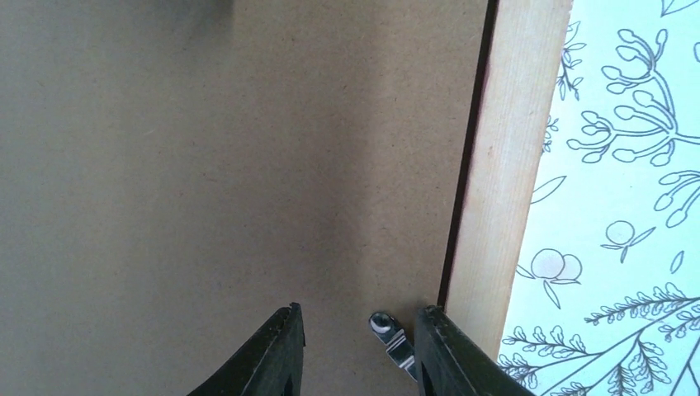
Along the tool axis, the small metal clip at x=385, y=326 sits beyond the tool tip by 0.4 inches.
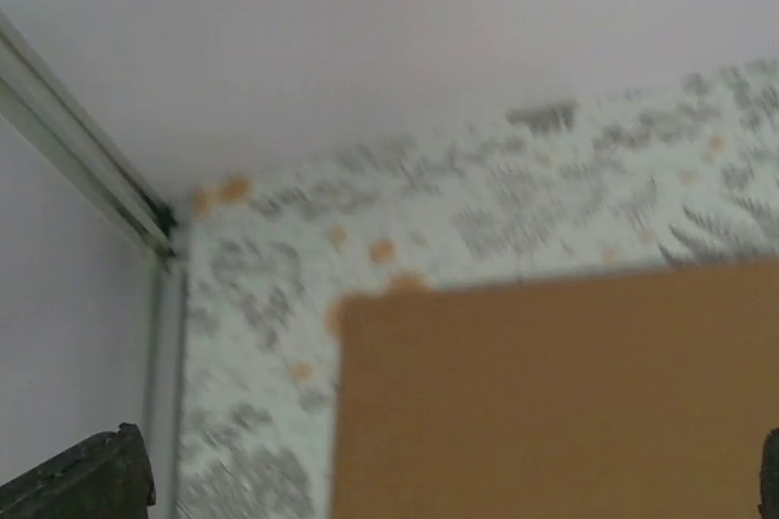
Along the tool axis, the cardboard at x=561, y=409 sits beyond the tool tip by 9.9 inches.
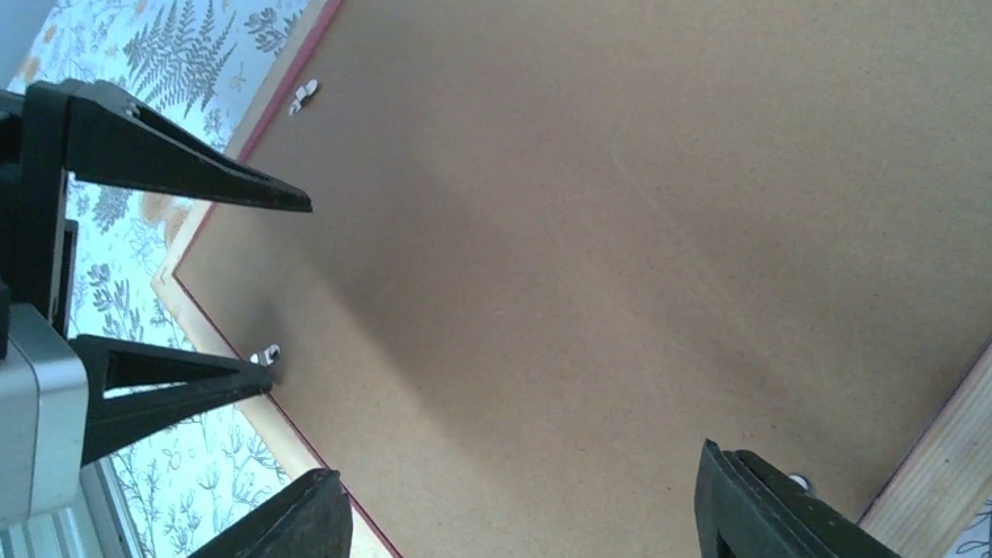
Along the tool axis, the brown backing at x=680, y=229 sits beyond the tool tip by 4.2 inches.
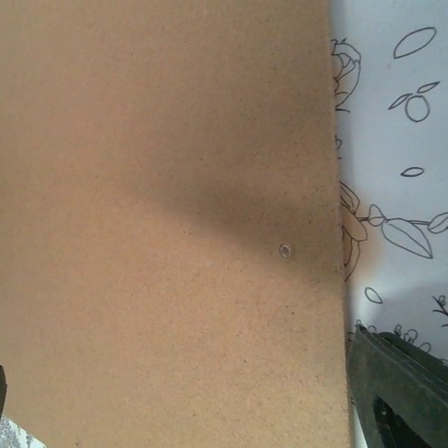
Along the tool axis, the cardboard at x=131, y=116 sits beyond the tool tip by 3.1 inches.
